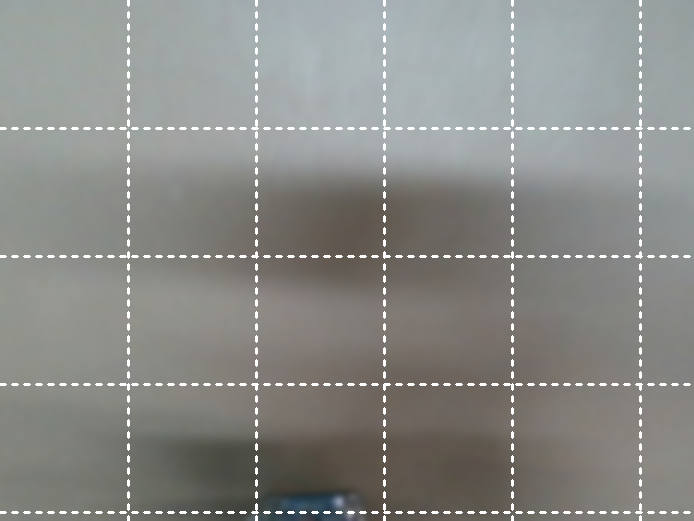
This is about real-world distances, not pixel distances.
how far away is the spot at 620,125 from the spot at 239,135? About 11.0 centimetres
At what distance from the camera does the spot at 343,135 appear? About 19.9 centimetres
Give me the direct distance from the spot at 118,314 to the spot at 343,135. About 8.9 centimetres
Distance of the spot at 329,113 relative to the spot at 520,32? About 5.8 centimetres
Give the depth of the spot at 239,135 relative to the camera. About 20.1 centimetres
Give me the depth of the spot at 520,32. About 19.0 centimetres
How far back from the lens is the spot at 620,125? About 19.1 centimetres
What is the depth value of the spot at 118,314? About 21.3 centimetres
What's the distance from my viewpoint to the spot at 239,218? About 20.5 centimetres
